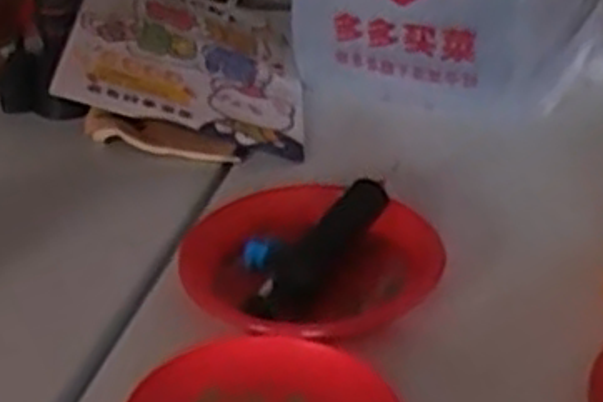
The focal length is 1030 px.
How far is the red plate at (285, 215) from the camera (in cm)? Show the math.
Opposite edges: (178, 260), (445, 260)
Physical span ~ 17.4 cm
Span in pixels = 445 - 178 = 267 px
Depth = focal length * physical span / span in pixels = 1030 * 17.4 / 267 = 67.1 cm
